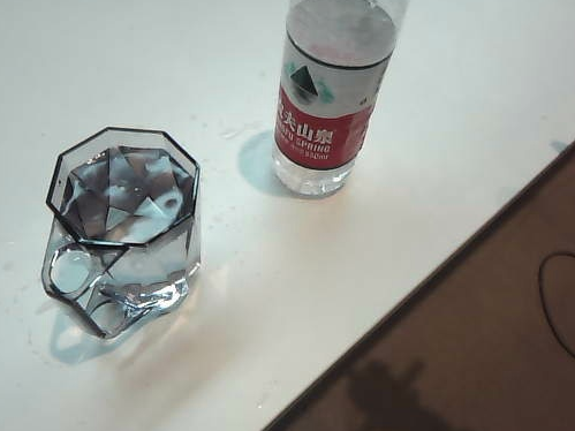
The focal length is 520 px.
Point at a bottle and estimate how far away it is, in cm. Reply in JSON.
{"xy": [342, 33], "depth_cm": 29.0}
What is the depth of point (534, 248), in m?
1.235
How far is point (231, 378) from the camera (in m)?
0.337
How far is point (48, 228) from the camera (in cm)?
38.4
